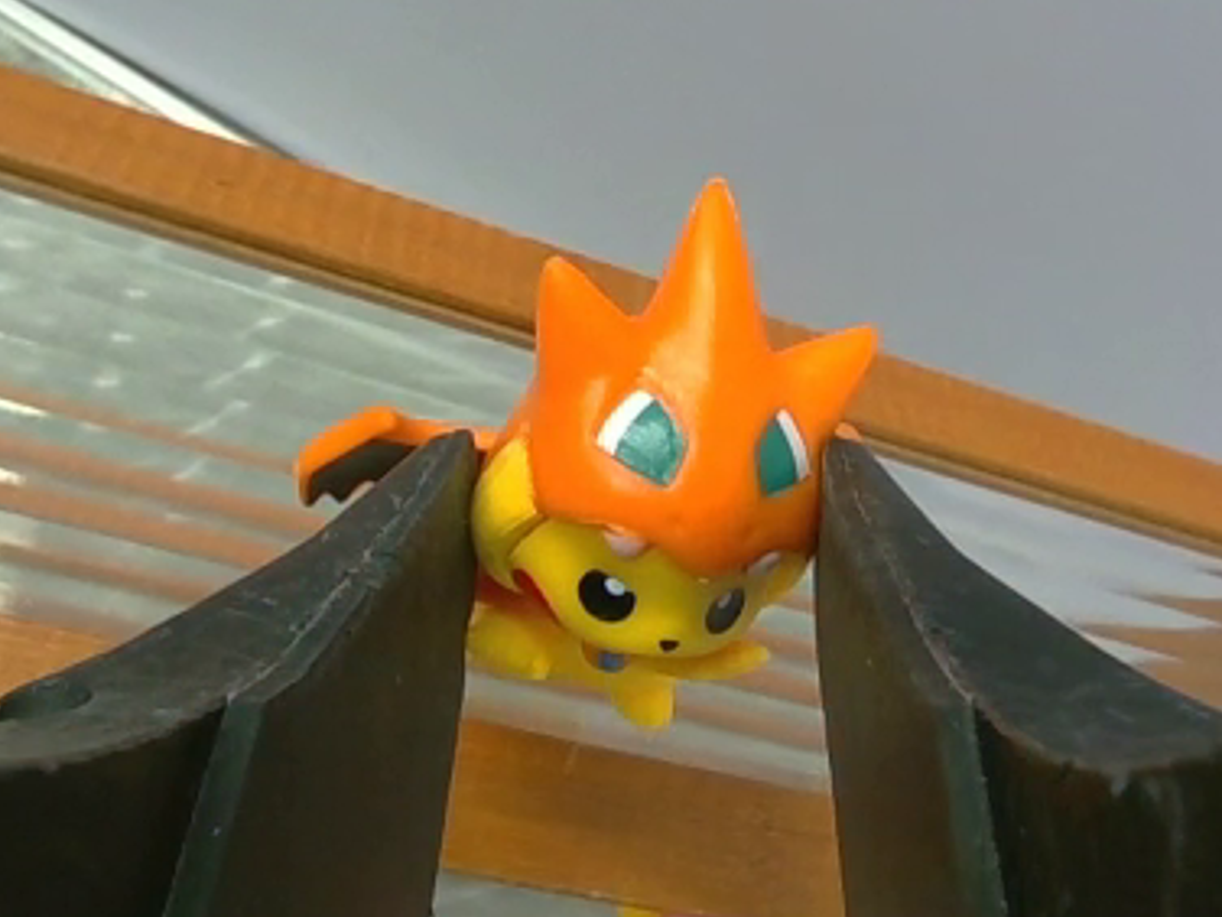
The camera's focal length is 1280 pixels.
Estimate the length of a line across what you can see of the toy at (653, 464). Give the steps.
Actual span ≈ 5.5 cm
Edge pixels: (575, 680), (740, 225)
Apparent span = √((740 − 575)² + (680 − 225)²) = 484 px
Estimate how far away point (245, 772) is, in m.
0.072
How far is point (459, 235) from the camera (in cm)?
21.9
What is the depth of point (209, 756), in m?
0.068
